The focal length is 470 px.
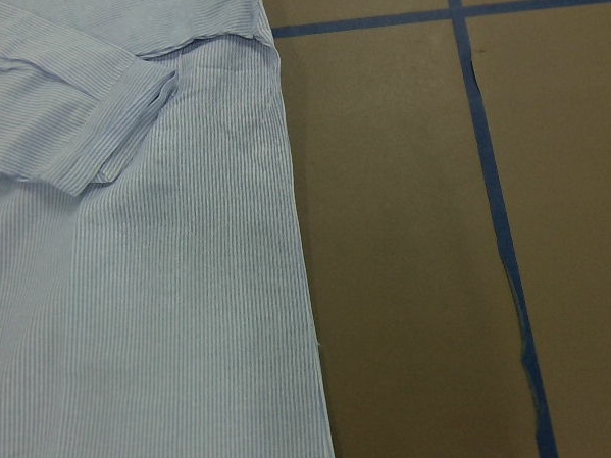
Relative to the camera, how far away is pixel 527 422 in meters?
0.27

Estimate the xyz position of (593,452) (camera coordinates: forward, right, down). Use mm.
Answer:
(257, 156, 122)

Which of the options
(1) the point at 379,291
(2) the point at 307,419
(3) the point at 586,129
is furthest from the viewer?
(3) the point at 586,129

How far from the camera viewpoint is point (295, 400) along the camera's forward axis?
0.911 ft

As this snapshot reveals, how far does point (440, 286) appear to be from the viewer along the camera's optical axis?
0.29 meters

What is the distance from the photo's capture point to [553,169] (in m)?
0.31

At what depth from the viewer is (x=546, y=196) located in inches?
11.98

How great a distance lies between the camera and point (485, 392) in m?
0.27

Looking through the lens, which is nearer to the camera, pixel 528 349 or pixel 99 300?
pixel 528 349

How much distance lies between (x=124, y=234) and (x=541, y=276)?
26.8 cm

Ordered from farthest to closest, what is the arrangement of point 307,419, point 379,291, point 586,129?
point 586,129, point 379,291, point 307,419

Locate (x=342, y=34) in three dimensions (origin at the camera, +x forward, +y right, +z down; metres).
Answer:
(0.359, 0.028, -0.149)

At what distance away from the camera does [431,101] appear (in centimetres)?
33.3

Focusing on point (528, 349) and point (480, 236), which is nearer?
point (528, 349)

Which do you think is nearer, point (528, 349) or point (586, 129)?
point (528, 349)

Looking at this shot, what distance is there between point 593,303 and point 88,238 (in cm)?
32.0

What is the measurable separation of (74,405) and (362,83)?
0.937 feet

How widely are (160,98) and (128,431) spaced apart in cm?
22.3

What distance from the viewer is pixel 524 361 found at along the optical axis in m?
0.28

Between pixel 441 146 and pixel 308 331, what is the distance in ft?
0.50

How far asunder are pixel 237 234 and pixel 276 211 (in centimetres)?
3.0

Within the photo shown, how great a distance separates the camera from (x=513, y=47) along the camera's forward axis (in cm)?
34.2

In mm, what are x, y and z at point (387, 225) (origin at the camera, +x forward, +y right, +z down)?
(308, 53, -2)
